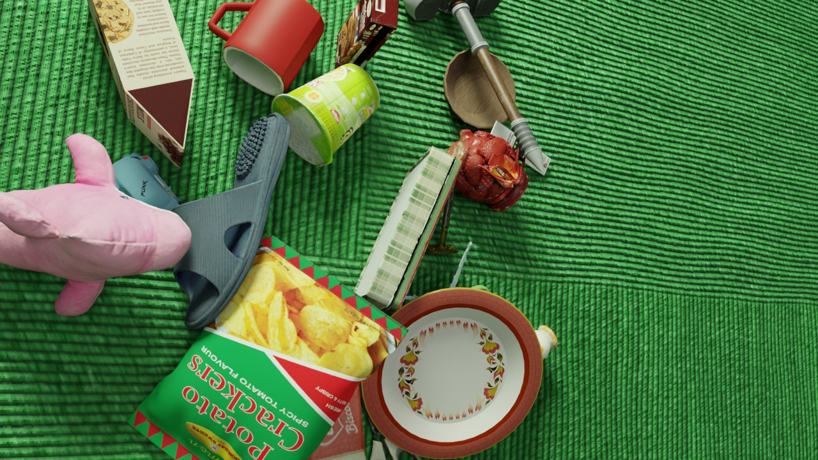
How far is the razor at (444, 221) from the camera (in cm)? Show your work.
Edges: (453, 189), (426, 254)
Physical span across the view ≈ 9.4 cm
Apparent span = √((453 − 426)² + (254 − 189)²) = 70 px
Focal length ≈ 590 px
Distance = focal length × physical span ÷ apparent span = 590 × 9.4 ÷ 70 = 79.2 cm
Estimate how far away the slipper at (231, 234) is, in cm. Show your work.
Edges: (258, 119), (198, 330)
Physical span across the view ≈ 24.0 cm
Apparent span = √((258 − 198)² + (330 − 119)²) = 219 px
Distance = focal length × physical span ÷ apparent span = 590 × 24.0 ÷ 219 = 64.7 cm
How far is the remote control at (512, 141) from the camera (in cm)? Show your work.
Edges: (492, 127), (548, 168)
Physical span across the view ≈ 10.1 cm
Apparent span = √((548 − 492)² + (168 − 127)²) = 69 px
Distance = focal length × physical span ÷ apparent span = 590 × 10.1 ÷ 69 = 86.4 cm
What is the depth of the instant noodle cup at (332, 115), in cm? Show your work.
Edges: (289, 137), (379, 93)
Physical span across the view ≈ 12.3 cm
Apparent span = √((379 − 289)² + (137 − 93)²) = 100 px
Distance = focal length × physical span ÷ apparent span = 590 × 12.3 ÷ 100 = 72.6 cm
